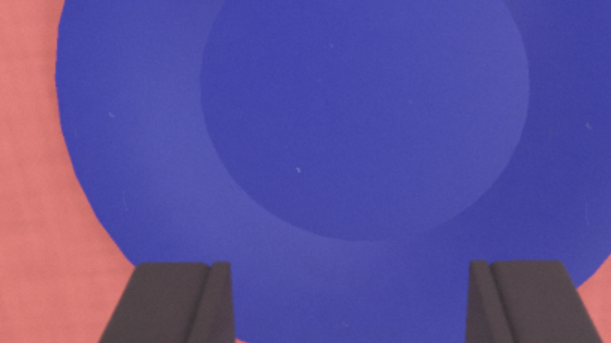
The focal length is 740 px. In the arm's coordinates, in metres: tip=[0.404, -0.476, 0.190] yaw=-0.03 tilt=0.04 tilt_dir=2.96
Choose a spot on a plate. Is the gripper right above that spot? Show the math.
Plate: pixel (366, 75)
Spot straight below the gripper: (363, 65)
Error right in the image ≈ 0.001 m
Error up in the image ≈ -0.003 m
Image right, in the arm's axes = (cos(yaw), sin(yaw)) = (cos(-0.03), sin(-0.03)) = (1.000, -0.030)
Image up, in the arm's axes = (-sin(yaw), cos(yaw)) = (0.030, 1.000)
Move = error right · image right + error up · image up = 0.001 · (1.000, -0.030) + (-0.003) · (0.030, 1.000) = (0.001, -0.003) m
Target = tip + move = (0.404, -0.476) + (0.001, -0.003) = (0.405, -0.479) m
Length of the move = √(0.001² + (-0.003)²) = 0.003 m
Lined up (within 0.02 m)? 0.003 < 0.02, so yes
